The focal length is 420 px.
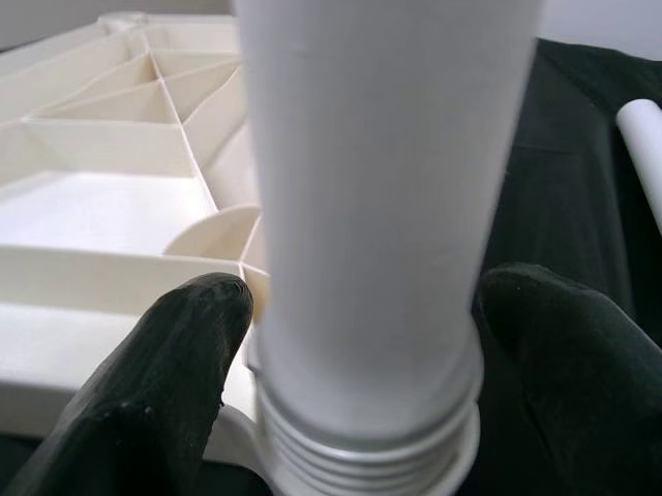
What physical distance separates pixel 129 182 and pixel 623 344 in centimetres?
25.5

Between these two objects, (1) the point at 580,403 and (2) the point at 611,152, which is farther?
(2) the point at 611,152

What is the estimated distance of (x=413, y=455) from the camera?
76 mm

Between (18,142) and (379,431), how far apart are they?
0.897 ft

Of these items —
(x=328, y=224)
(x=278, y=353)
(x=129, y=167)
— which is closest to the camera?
(x=328, y=224)

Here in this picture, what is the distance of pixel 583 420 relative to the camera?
2.65 inches

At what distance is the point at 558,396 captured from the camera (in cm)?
6.9

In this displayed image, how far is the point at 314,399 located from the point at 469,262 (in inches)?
1.55

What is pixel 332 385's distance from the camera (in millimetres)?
77

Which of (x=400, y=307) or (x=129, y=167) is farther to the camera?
(x=129, y=167)

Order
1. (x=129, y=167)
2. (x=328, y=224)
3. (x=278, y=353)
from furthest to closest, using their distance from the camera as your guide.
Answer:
(x=129, y=167) > (x=278, y=353) > (x=328, y=224)

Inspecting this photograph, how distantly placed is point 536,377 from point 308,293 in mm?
42

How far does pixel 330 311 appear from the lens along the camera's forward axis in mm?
70

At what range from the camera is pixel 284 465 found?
91 millimetres

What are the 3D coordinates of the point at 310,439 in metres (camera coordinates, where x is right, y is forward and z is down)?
(-0.004, 0.081, 0.039)

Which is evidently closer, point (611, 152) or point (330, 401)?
point (330, 401)

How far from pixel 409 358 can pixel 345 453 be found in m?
0.022

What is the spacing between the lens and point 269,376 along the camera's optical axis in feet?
0.290

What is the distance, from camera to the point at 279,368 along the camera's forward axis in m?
0.085

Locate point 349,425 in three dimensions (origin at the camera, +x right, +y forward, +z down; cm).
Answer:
(0.3, 7.6, 3.4)

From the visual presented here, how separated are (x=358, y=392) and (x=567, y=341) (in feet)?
0.118

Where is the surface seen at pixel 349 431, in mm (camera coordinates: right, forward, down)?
(3, 76, 35)

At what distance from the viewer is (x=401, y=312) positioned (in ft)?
0.223
